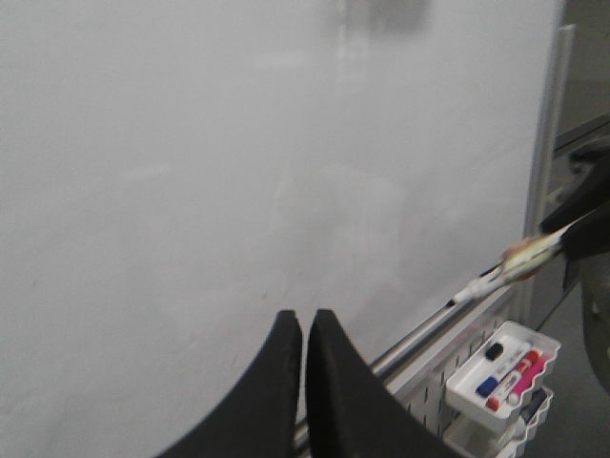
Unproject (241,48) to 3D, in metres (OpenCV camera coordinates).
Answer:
(-0.040, -0.100, 0.291)

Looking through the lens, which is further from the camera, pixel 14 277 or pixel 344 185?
pixel 344 185

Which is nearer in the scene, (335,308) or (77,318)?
(77,318)

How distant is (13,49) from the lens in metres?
0.208

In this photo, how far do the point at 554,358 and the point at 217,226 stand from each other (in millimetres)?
598

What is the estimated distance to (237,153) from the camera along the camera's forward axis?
12.02 inches

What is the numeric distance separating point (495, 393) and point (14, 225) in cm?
60.6

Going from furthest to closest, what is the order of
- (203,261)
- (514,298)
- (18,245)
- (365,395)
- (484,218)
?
1. (514,298)
2. (484,218)
3. (203,261)
4. (18,245)
5. (365,395)

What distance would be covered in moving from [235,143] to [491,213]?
42.6 cm

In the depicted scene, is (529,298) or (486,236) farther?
(529,298)

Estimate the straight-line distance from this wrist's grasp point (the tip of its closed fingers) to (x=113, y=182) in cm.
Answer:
17.6

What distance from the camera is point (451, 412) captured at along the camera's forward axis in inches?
26.33

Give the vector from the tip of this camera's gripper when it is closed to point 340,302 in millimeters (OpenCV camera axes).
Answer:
(31, 49, 300)

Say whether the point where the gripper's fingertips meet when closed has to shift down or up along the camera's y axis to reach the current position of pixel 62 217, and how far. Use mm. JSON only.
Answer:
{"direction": "up", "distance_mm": 30}

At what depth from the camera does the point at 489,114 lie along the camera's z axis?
0.551 m

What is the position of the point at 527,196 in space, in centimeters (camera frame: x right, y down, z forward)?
(32.9, -2.1, 70.1)

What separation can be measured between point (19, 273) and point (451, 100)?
0.408 meters

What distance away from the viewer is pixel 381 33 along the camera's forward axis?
383mm

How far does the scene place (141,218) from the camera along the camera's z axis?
0.875 ft

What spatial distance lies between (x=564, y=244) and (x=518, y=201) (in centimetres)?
37.2

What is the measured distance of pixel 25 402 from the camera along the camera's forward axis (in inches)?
9.52

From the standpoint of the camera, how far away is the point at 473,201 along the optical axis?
1.865ft

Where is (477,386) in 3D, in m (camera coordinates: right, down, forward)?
(0.232, 0.240, 0.643)

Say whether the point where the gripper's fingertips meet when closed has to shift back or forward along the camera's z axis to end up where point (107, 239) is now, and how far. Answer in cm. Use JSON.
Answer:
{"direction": "forward", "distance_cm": 13.9}

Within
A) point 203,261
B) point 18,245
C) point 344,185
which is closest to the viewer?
point 18,245

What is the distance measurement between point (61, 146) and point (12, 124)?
22mm

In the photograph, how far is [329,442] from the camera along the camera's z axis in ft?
0.230
